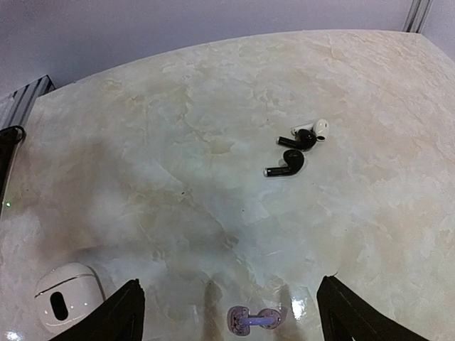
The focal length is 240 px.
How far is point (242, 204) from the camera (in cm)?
16.9
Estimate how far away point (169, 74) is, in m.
0.26
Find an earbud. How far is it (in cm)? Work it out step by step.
Pixel: (293, 156)
Edges: (275, 176), (301, 152)
Size in the image = √((301 - 275)² + (176 - 152)²) = 35 px
Actual size ≈ 2.7 cm
Distance from the camera = focal length · actual size / size in the image = 240 · 2.7 / 35 = 18.5 cm
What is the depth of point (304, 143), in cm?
18.7
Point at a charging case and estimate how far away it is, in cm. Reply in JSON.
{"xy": [68, 295], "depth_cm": 11.4}
